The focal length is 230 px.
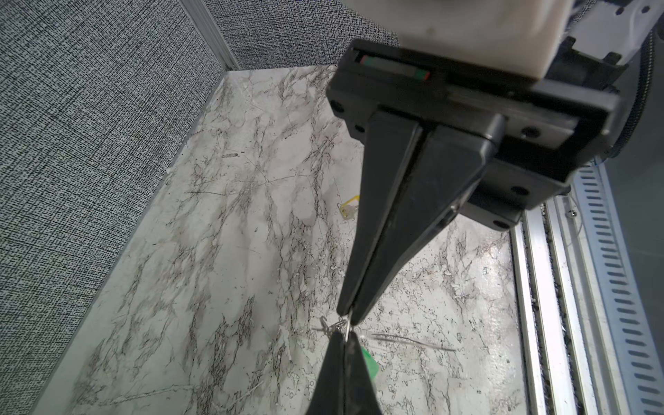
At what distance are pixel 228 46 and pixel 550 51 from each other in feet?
2.802

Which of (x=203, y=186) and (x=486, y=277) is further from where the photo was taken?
(x=203, y=186)

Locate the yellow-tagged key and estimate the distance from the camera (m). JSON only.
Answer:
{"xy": [350, 205], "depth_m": 0.419}

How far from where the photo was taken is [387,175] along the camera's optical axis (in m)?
0.088

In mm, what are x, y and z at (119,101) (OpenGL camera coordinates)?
(-467, 219, -485)

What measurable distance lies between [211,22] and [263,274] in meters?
0.675

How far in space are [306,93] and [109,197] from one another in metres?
0.477

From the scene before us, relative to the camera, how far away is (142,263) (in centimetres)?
45.2

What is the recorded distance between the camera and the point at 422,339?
0.313m

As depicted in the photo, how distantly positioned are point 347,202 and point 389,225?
0.335 meters

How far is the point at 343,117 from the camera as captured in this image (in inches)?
4.53

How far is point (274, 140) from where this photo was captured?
52.8 centimetres

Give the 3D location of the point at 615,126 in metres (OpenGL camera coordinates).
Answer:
(0.085, 0.025, -0.072)

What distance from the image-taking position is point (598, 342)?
27.9cm

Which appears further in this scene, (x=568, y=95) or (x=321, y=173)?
(x=321, y=173)

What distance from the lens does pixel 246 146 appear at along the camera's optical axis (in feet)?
1.767

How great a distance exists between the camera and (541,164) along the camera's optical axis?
0.092 m

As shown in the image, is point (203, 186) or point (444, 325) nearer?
point (444, 325)
